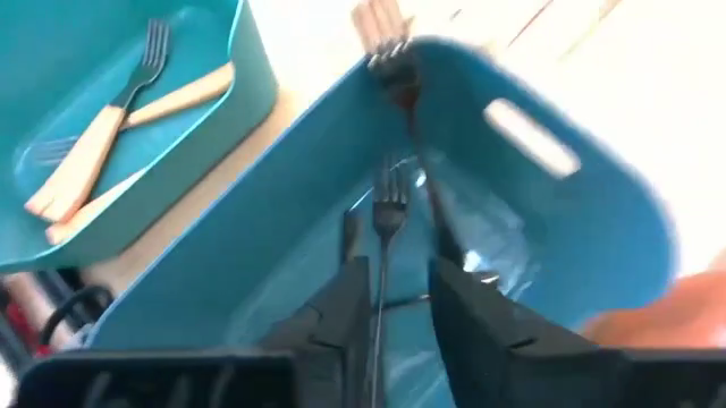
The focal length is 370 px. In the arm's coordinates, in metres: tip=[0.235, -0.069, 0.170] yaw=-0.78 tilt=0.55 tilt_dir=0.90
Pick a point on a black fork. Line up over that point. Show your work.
Black fork: at (386, 245)
Going straight down, the gripper lands at: (395, 277)
Gap right in the picture ≈ -0.006 m
Gap up in the picture ≈ 0.025 m
Picture right, in the arm's axes = (cos(yaw), sin(yaw)) = (cos(-0.78), sin(-0.78)) = (0.711, -0.703)
Picture up, in the arm's axes = (-sin(yaw), cos(yaw)) = (0.703, 0.711)
Move = gap right · picture right + gap up · picture up = -0.006 · (0.711, -0.703) + 0.025 · (0.703, 0.711) = (0.013, 0.022) m
Target = tip + move = (0.235, -0.069) + (0.013, 0.022) = (0.248, -0.047) m
Length of the move = √(0.013² + 0.022²) = 0.026 m
Lined up already (within 0.02 m)? 0.026 ≥ 0.02, so no
